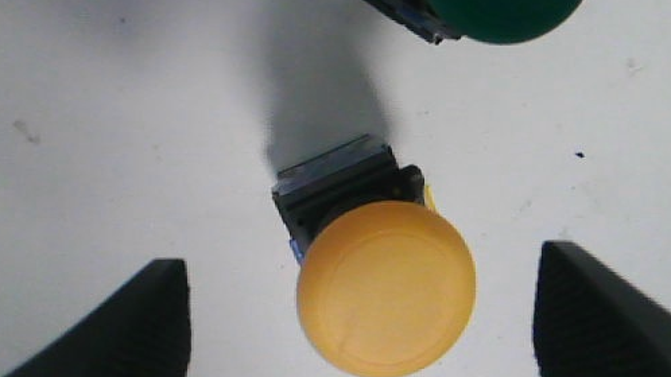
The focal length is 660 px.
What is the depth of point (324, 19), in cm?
20.7
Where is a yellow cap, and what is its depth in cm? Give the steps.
Position in the image: (386, 287)
Endpoints: (298, 289), (474, 289)
Span in the image = 474 − 298 = 176 px
True span ≈ 4.0 cm
Distance = focal length × true span ÷ span in the image = 660 × 4.0 ÷ 176 = 15.0 cm
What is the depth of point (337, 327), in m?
0.143
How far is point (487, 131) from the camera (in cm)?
22.3
